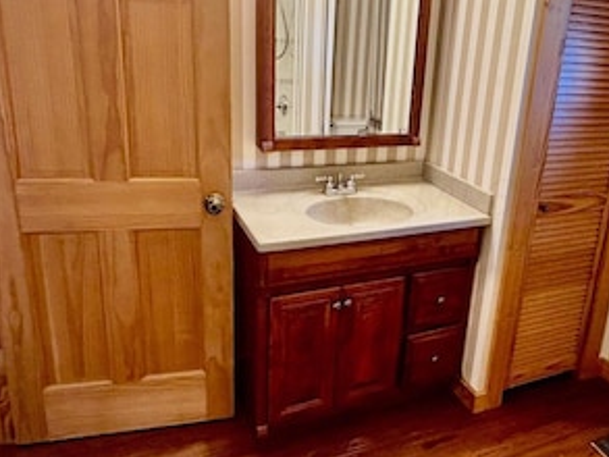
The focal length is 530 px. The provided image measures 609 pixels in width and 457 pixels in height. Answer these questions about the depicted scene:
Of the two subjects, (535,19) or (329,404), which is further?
(329,404)

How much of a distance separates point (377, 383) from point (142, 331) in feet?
2.98

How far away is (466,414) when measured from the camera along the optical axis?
2.20 meters

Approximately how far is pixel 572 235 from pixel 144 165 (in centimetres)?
169

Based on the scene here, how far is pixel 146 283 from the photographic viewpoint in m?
2.01

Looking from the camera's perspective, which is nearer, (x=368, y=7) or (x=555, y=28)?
(x=555, y=28)

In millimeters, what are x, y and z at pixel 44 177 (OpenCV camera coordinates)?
(-807, -173, 1837)

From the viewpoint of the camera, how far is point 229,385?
2192 mm

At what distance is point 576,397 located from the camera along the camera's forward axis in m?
2.27

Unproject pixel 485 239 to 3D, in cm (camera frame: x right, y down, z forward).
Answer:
(74, 4, 204)

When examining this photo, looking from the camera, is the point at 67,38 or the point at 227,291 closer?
the point at 67,38

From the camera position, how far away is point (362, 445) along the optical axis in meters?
2.06

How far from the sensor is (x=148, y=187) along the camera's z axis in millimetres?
1888

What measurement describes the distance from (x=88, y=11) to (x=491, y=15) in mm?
1376

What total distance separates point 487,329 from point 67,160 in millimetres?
1650

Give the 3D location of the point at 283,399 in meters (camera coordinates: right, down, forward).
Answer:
(-0.05, 0.62, 2.02)

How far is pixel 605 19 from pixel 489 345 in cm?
135

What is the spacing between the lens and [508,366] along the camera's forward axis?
2.19 m

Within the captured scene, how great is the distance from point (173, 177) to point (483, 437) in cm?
155

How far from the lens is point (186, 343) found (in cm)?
211

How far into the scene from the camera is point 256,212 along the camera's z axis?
2.02 m
